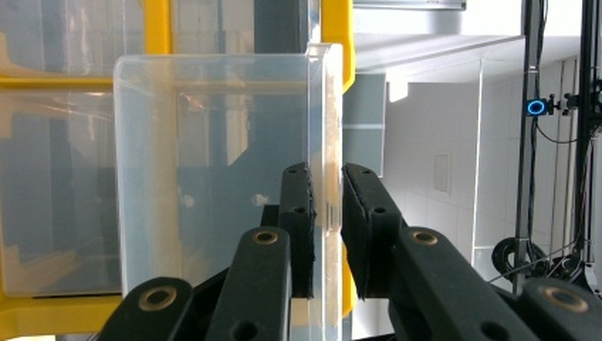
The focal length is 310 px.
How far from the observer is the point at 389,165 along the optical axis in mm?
2939

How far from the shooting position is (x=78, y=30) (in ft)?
0.55

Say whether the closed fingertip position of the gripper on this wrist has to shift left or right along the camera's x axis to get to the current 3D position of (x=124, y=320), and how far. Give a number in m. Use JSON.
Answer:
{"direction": "left", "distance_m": 0.039}

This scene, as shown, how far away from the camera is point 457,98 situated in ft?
7.19

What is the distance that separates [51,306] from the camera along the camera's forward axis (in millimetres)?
163

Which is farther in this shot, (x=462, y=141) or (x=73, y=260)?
(x=462, y=141)

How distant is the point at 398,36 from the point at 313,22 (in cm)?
141.4

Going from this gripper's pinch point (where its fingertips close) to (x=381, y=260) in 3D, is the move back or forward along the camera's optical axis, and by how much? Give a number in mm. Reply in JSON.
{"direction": "back", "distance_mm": 35}

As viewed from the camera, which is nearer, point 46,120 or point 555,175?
point 46,120

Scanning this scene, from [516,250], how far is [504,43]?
961mm

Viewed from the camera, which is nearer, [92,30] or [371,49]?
[92,30]

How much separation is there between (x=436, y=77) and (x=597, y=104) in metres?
1.07

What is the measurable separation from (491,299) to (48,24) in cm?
22.7

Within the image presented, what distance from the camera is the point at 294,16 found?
0.17 metres

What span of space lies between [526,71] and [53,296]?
5.604 ft

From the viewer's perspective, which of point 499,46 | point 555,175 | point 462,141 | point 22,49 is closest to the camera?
point 22,49

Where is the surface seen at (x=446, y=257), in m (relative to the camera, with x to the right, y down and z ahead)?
(0.030, 0.018, 0.064)

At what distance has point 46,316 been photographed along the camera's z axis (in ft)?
0.53

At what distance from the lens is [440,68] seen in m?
1.89

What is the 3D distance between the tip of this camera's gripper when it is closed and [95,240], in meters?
0.14

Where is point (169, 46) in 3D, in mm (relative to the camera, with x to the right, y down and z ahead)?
(-70, -67, 165)

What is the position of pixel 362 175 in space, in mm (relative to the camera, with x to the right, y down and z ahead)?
(19, 2, 96)

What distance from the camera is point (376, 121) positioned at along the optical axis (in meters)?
2.12

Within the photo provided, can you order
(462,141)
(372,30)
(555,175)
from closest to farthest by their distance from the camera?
1. (372,30)
2. (555,175)
3. (462,141)

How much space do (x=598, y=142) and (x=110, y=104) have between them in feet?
4.94

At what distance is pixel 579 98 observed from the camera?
3.770ft

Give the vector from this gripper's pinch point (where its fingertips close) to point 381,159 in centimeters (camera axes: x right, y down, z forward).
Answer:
(55.5, -7.9, 203.9)
